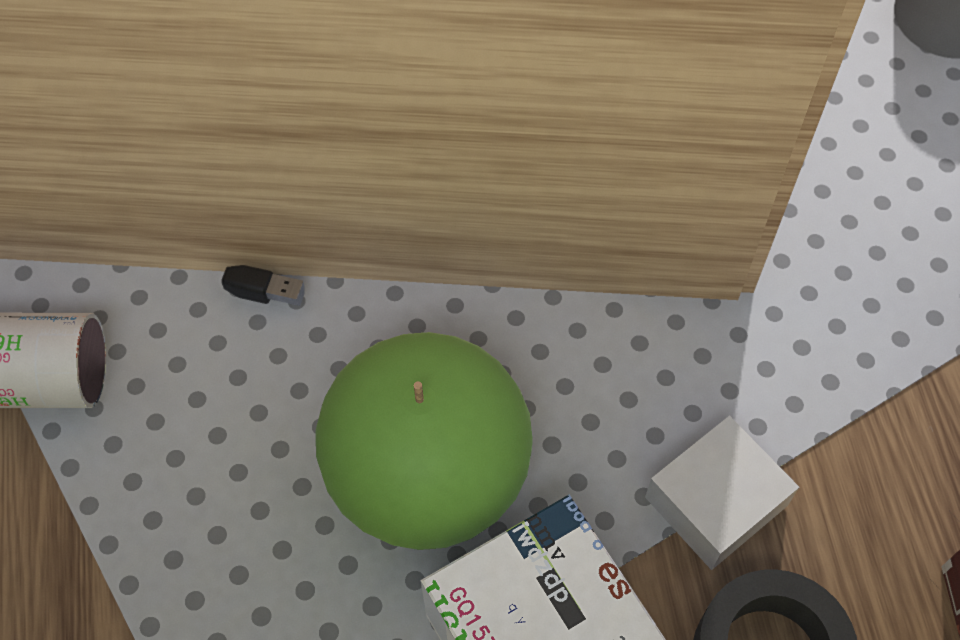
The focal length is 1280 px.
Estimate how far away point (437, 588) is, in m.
0.378
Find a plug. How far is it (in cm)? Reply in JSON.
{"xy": [262, 285], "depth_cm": 46.3}
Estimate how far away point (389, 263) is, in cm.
46.5
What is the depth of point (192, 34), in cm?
35.8
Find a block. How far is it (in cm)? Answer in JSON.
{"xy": [720, 492], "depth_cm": 41.7}
